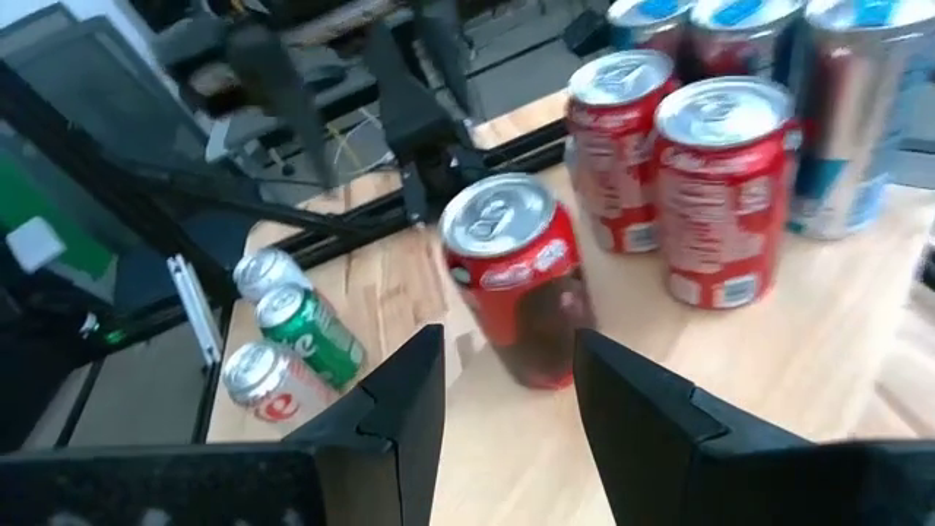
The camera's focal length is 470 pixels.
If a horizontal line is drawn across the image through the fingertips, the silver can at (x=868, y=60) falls above it.
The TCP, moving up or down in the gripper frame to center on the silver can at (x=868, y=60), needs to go 0.067 meters up.
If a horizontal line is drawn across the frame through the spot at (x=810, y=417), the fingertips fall above it.
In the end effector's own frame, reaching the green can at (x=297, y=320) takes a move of 0.185 meters left, 0.158 meters down and 0.312 meters forward.
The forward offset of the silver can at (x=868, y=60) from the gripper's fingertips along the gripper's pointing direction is 0.137 meters.
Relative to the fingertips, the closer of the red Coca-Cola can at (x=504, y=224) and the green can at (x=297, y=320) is the red Coca-Cola can.
